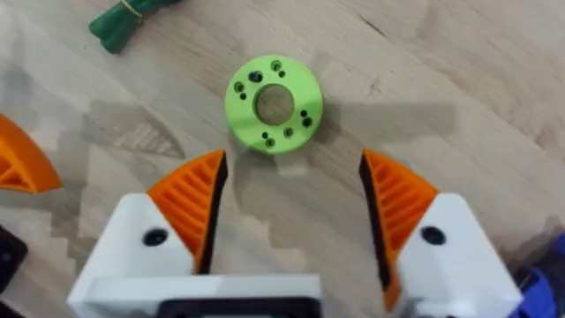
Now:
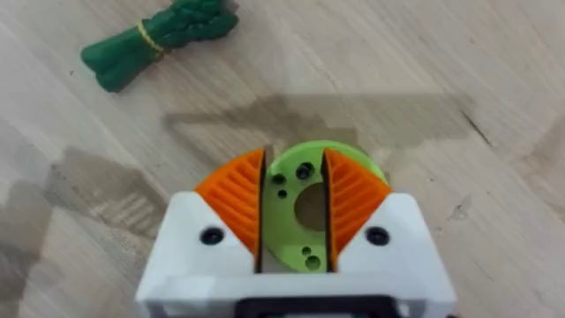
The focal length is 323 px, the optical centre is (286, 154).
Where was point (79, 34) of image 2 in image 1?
[85, 20]
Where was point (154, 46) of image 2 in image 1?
[135, 13]
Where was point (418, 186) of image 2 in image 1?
[340, 77]
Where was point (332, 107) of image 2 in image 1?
[267, 32]
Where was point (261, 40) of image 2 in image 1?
out of view
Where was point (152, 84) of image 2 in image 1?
[140, 43]
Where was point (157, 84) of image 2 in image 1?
[144, 42]
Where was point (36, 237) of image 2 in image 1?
[82, 169]
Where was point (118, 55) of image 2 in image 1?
[113, 23]
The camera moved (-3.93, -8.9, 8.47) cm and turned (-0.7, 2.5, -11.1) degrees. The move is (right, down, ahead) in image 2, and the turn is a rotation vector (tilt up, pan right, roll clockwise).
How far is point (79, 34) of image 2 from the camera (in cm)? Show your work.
Same point in image 1: (85, 20)
Lens distortion: small
Without the rotation = (85, 20) rotated by (0.7, -2.5, 11.1) degrees = (95, -27)
Shift in y = -27 - 34 = -61 px
Pixels from centre = -27 - 154 = -181 px
Depth = (focal length × move down - pixels from centre × move ahead) / shift = (323 × (-8.9) - (-181) × 8.47) / (-61) = (-2874.7 - (-1533.07)) / (-61) = -1341.63 / (-61) = 22.0 cm
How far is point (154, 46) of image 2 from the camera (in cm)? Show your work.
Same point in image 1: (135, 13)
Lens distortion: small
Without the rotation = (135, 13) rotated by (0.7, -2.5, 11.1) degrees = (148, -23)
Shift in y = -23 - 46 = -69 px
Pixels from centre = -23 - 154 = -177 px
Depth = (focal length × move down - pixels from centre × move ahead) / shift = (323 × (-8.9) - (-177) × 8.47) / (-69) = (-2874.7 - (-1499.19)) / (-69) = -1375.51 / (-69) = 19.9 cm
